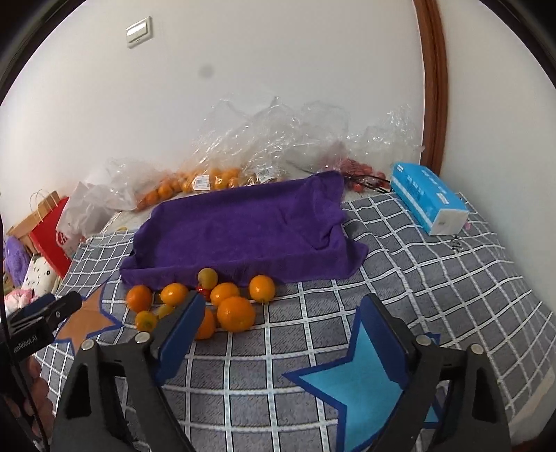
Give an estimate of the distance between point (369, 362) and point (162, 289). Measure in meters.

0.279 meters

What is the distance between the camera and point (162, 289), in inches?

10.5 inches

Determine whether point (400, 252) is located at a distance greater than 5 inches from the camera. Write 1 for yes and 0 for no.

1

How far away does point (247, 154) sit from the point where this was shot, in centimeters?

47.6 centimeters

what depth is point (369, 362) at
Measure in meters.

0.171 meters

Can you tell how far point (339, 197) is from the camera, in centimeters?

39.3 centimeters

